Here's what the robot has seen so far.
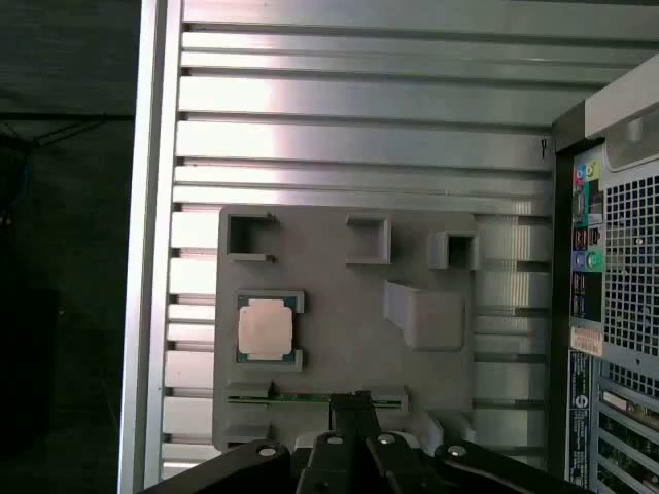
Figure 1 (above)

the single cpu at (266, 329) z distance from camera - 328mm
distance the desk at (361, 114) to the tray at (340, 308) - 168mm
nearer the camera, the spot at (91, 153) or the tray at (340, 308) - The tray at (340, 308)
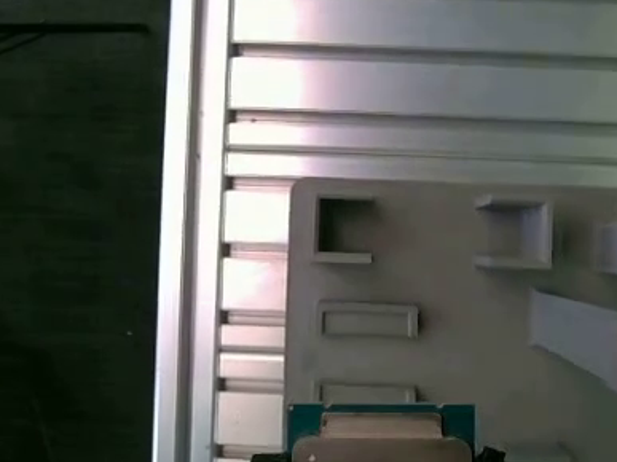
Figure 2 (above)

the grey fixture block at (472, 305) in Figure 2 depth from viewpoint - 362mm
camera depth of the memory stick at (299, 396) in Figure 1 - 333mm
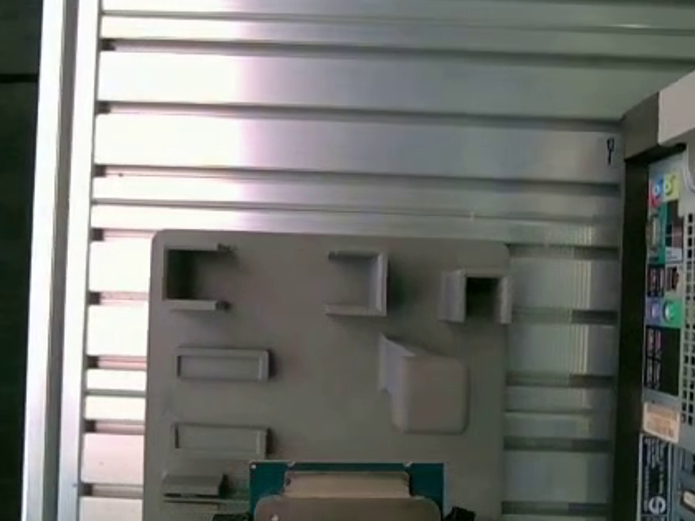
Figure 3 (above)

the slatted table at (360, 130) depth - 412mm
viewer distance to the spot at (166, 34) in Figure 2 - 1248mm
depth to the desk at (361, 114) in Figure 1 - 355mm
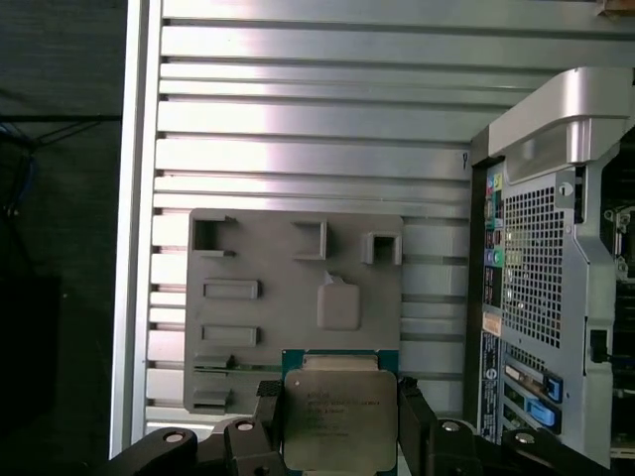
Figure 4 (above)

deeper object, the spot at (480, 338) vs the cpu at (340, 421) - The spot at (480, 338)
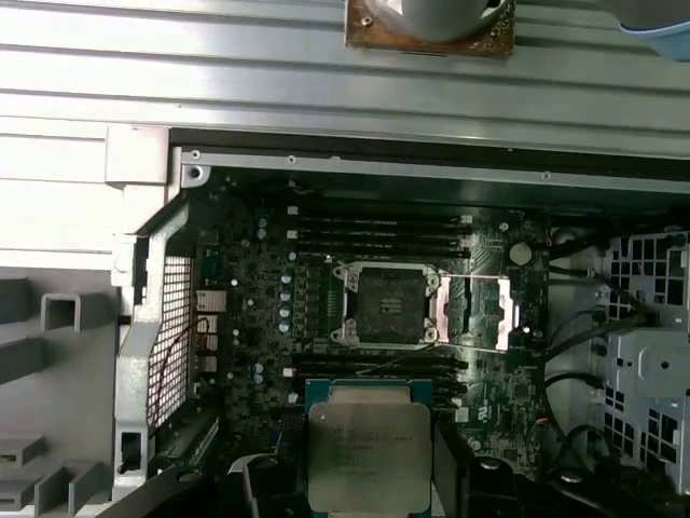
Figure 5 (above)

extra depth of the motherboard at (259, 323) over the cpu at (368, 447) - 222mm
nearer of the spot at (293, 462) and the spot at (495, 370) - The spot at (293, 462)
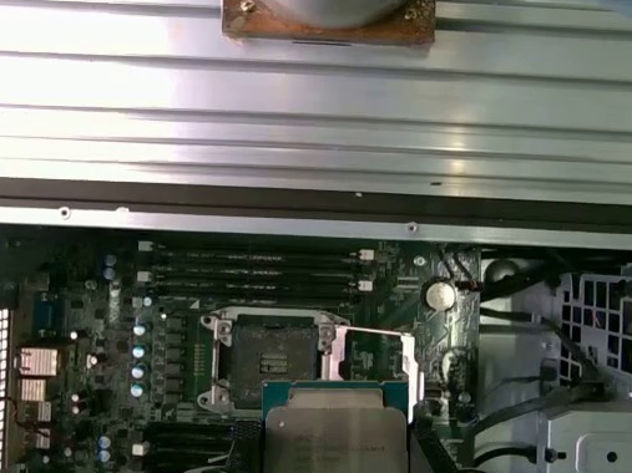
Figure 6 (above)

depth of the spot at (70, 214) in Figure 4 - 1260mm
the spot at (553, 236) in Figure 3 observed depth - 414mm
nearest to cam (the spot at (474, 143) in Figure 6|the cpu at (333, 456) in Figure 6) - The cpu at (333, 456) in Figure 6
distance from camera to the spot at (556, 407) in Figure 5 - 397mm
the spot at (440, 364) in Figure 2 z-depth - 362mm
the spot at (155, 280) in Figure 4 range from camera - 408mm
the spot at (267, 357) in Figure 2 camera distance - 376mm
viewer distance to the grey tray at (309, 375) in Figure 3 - 395mm
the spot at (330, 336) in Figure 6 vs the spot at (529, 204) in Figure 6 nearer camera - The spot at (529, 204) in Figure 6
